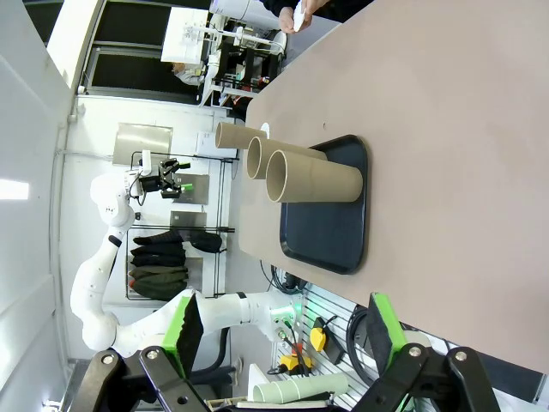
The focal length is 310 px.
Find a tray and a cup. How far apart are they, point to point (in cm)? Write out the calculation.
Tray: at (322, 235), depth ≈ 65.7 cm
Cup: at (298, 178), depth ≈ 47.8 cm
Gap across the image ≈ 12.0 cm
Depth gap = 65.7 − 47.8 = 17.9 cm
Distance = √(gap across the image² + depth gap²) = √(12.0² + 17.9²) = 21.6 cm
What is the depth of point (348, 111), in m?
0.59
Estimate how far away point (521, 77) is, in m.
0.26
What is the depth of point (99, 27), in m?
3.53
